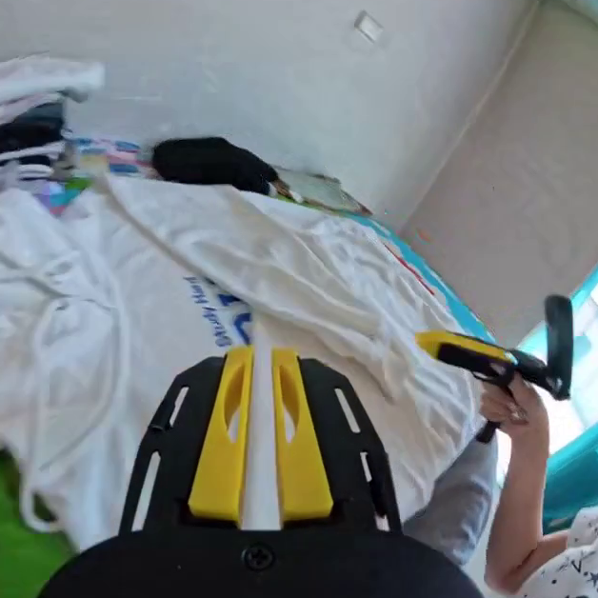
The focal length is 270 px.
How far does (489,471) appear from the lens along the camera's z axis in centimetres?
33.9

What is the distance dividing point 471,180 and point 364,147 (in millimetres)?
837

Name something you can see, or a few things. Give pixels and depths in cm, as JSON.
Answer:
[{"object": "hoodie", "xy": [44, 308], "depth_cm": 17.0}]

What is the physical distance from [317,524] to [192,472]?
36 millimetres

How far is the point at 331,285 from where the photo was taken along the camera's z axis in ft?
1.32

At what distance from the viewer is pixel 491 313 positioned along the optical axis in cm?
146.3

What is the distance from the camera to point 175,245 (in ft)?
1.19

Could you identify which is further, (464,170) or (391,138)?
(464,170)

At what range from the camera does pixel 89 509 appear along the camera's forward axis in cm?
10.4

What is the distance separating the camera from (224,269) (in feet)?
1.19

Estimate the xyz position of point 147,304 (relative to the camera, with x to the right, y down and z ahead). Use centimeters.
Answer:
(-16.6, 0.1, 26.6)

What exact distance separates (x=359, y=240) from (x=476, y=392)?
17.75 inches

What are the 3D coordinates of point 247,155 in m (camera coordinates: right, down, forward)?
(-0.127, -0.387, 0.665)

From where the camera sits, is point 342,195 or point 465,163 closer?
point 342,195

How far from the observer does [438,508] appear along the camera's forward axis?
329 mm

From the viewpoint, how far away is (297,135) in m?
0.99

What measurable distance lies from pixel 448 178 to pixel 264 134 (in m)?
1.32

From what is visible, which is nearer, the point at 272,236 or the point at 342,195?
the point at 272,236
